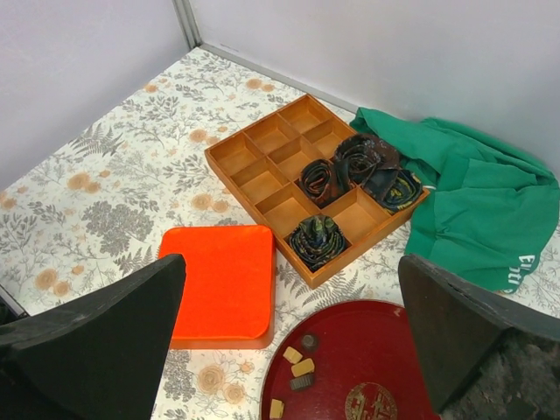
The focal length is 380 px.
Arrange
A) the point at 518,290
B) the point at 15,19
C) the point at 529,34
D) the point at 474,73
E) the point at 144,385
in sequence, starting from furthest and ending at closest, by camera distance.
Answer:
1. the point at 15,19
2. the point at 474,73
3. the point at 518,290
4. the point at 529,34
5. the point at 144,385

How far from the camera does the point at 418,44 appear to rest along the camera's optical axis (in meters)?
0.660

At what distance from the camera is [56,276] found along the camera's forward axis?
680 millimetres

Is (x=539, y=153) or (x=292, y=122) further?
(x=292, y=122)

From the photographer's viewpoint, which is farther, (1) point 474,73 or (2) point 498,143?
(2) point 498,143

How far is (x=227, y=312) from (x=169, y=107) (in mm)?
561

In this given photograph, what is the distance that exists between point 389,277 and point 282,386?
0.240m

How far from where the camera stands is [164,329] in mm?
127

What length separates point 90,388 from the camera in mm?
82

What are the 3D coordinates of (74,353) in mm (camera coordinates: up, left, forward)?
(-29, 41, 77)

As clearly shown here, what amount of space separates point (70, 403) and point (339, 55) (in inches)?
32.02

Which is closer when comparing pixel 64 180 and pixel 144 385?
pixel 144 385

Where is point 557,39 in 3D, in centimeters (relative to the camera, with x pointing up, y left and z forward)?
(24.3, -39.6, 52.1)

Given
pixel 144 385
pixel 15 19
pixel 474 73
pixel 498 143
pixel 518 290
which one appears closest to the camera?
pixel 144 385

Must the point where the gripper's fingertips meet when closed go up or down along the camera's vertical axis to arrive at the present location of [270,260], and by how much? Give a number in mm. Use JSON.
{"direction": "down", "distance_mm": 58}

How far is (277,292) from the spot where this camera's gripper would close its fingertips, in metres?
0.487

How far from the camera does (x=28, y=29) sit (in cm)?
75.0

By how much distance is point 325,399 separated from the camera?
1.711ft

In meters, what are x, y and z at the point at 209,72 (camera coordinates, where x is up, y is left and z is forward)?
(0.348, 0.177, 0.965)

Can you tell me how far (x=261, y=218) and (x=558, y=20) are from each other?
0.519 meters

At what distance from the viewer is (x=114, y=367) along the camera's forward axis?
0.305 ft

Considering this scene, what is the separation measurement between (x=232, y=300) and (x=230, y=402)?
0.143 metres

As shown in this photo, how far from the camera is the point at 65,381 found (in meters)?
0.074

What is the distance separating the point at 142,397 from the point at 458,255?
0.553m

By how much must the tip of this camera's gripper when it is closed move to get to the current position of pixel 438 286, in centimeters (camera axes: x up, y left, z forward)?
(-0.2, -4.1, -4.1)

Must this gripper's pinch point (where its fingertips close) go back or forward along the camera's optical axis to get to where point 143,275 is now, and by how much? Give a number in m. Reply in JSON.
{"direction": "back", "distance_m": 0.033}

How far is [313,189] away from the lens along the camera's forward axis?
2.150 feet
